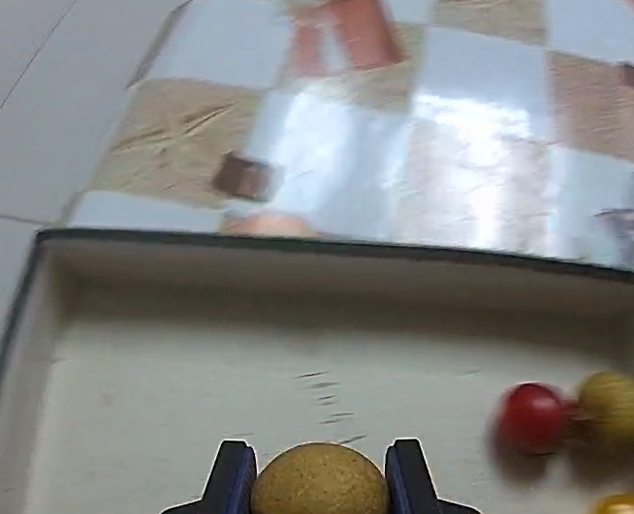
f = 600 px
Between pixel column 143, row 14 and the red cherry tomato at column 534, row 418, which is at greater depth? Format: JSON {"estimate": "pixel column 143, row 14"}
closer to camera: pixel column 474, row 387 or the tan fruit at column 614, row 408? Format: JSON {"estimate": "tan fruit at column 614, row 408"}
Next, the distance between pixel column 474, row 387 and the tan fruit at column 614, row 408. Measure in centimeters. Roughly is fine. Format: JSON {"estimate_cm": 5}
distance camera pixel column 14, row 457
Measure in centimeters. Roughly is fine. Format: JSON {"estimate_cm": 17}
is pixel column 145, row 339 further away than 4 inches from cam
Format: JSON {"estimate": true}
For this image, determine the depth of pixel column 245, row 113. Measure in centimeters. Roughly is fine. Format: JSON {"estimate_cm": 26}
